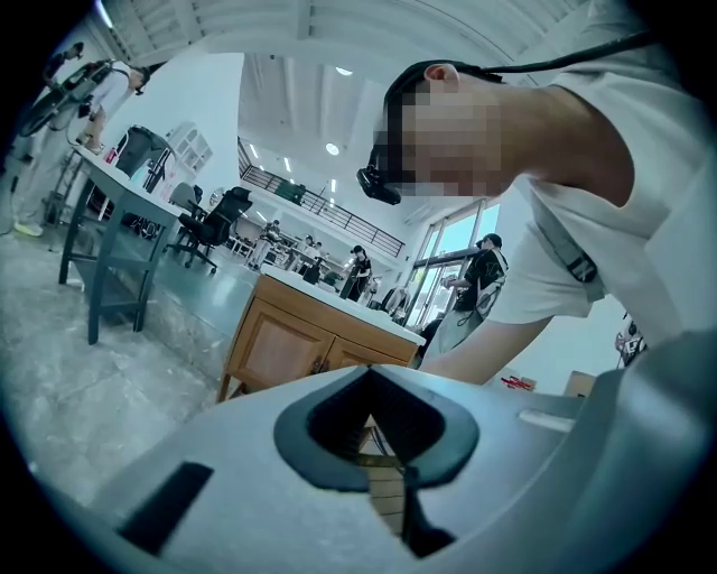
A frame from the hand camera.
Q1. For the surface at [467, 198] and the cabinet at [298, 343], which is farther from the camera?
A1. surface at [467, 198]

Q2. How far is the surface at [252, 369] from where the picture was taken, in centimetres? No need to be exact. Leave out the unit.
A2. 45

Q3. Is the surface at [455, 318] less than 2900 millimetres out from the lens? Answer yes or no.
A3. Yes

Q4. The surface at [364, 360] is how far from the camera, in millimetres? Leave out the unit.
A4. 523

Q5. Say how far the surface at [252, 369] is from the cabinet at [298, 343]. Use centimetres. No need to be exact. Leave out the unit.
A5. 18

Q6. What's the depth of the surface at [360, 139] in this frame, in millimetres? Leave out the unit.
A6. 5323

